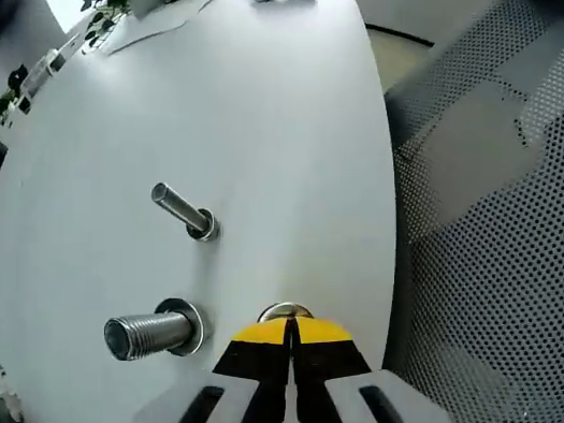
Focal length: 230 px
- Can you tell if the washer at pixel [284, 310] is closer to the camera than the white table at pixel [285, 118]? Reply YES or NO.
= YES
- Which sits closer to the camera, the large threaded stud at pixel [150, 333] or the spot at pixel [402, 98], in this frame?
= large threaded stud at pixel [150, 333]
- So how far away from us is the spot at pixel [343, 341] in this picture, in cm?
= 7.6
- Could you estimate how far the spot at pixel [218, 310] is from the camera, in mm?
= 127
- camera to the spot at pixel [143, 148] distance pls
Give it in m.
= 0.177
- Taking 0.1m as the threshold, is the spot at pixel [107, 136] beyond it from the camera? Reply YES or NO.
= YES
